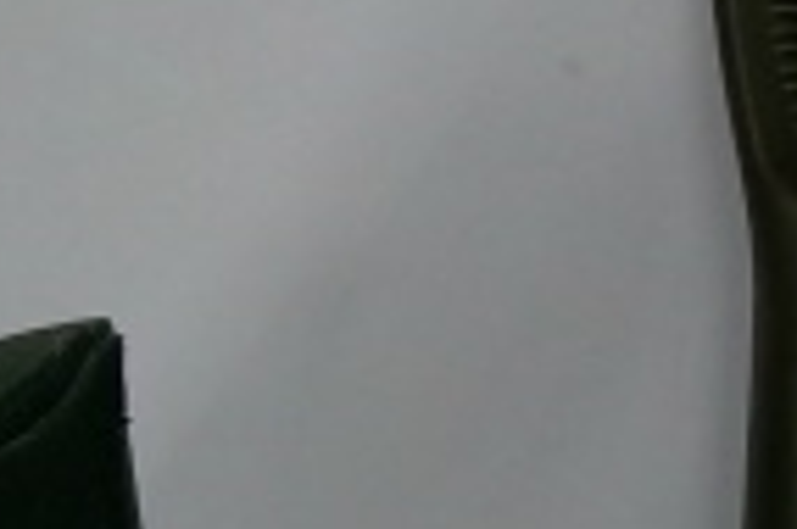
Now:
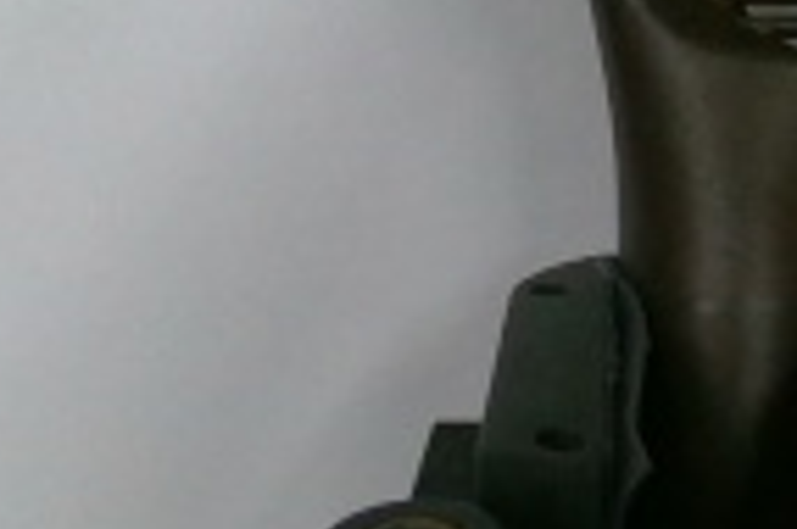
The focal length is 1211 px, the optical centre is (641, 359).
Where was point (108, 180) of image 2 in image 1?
[409, 283]
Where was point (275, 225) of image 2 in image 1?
[525, 317]
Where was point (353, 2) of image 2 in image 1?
[592, 157]
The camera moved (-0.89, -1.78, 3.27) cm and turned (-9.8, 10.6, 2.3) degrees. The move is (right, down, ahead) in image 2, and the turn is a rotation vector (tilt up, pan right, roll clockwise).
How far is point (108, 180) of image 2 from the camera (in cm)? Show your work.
In image 1: (409, 283)
Lens distortion: small
Without the rotation = (409, 283) rotated by (9.8, -10.6, -2.3) degrees = (148, 75)
Shift in y = 75 − 180 = -105 px
Pixels from centre = 75 − 359 = -284 px
Depth = (focal length × move down − pixels from centre × move ahead) ÷ shift = (1211 × (-1.78) − (-284) × 3.27) ÷ (-105) = (-2155.58 − (-928.68)) ÷ (-105) = -1226.9 ÷ (-105) = 11.7 cm
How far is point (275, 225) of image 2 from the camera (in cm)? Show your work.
In image 1: (525, 317)
Lens distortion: small
Without the rotation = (525, 317) rotated by (9.8, -10.6, -2.3) degrees = (281, 110)
Shift in y = 110 − 225 = -115 px
Pixels from centre = 110 − 359 = -249 px
Depth = (focal length × move down − pixels from centre × move ahead) ÷ shift = (1211 × (-1.78) − (-249) × 3.27) ÷ (-115) = (-2155.58 − (-814.23)) ÷ (-115) = -1341.35 ÷ (-115) = 11.7 cm
